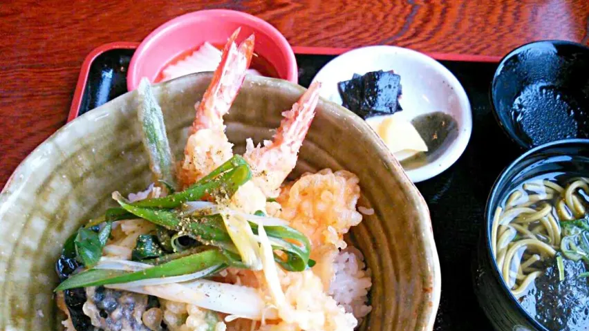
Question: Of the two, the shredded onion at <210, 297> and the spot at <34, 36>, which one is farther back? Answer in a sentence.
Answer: Of the two, the shredded onion at <210, 297> and the spot at <34, 36>, the farther is the spot at <34, 36>.

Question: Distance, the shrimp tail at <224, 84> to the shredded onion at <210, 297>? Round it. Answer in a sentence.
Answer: The real-world distance between the shrimp tail at <224, 84> and the shredded onion at <210, 297> is approximately 4 inches.

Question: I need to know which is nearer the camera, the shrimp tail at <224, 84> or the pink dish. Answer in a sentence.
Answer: Comparing the shrimp tail at <224, 84> with the pink dish, the nearer to the camera is the shrimp tail.

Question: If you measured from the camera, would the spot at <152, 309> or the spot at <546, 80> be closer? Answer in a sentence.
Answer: Looking at the spot at <152, 309> and the spot at <546, 80>, what sits nearer the lens is the spot at <152, 309>.

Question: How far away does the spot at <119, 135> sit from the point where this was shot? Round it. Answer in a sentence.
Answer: Measured from the camera, the spot at <119, 135> is 10 inches away.

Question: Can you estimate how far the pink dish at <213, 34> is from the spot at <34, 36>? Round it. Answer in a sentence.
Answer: Going straight from the spot at <34, 36> to the pink dish at <213, 34> covers 5 inches.

